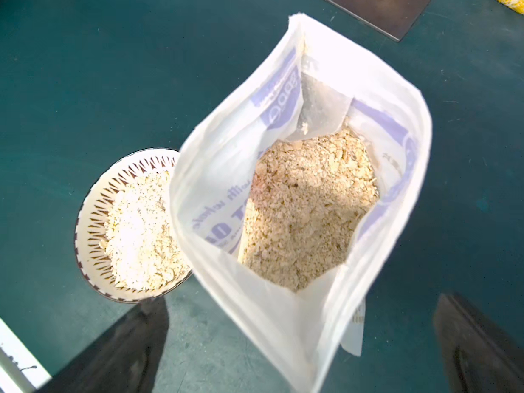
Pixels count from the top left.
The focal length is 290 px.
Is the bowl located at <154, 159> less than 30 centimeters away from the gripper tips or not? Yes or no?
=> yes
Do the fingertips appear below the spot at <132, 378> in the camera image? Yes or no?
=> no
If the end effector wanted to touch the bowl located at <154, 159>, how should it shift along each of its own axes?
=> 12.8 centimeters to the left, 3.1 centimeters down and 17.0 centimeters forward
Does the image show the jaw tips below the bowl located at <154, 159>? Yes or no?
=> yes
